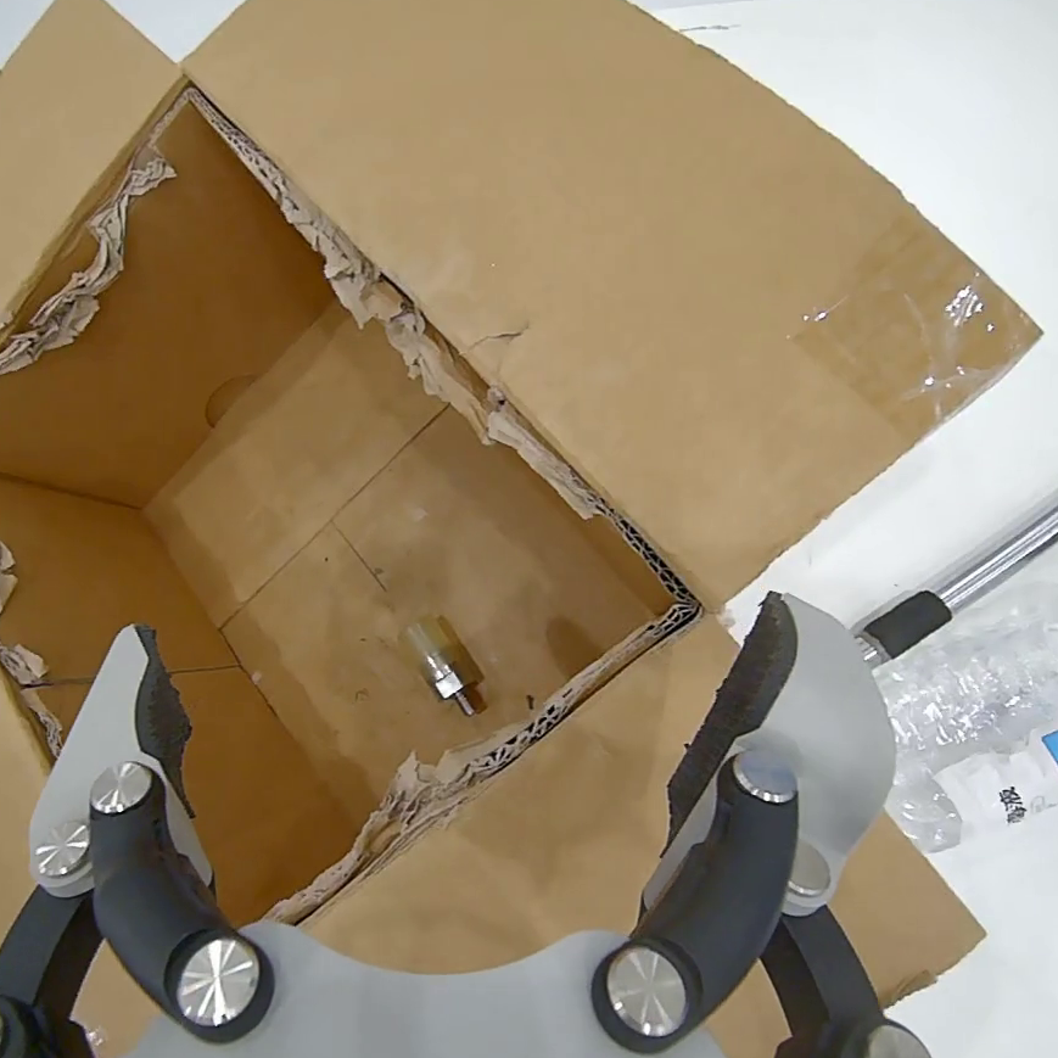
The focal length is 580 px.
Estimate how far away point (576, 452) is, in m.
0.178
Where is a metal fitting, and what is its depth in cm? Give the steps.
Pixel: (442, 676)
Edges: (419, 621), (477, 712)
Size in pixels = √((477 - 419)² + (712 - 621)²) = 108 px
True size ≈ 6.3 cm
Distance from the camera = focal length × true size / size in pixels = 580 × 6.3 / 108 = 33.8 cm
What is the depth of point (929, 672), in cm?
25.7
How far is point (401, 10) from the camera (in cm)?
20.4
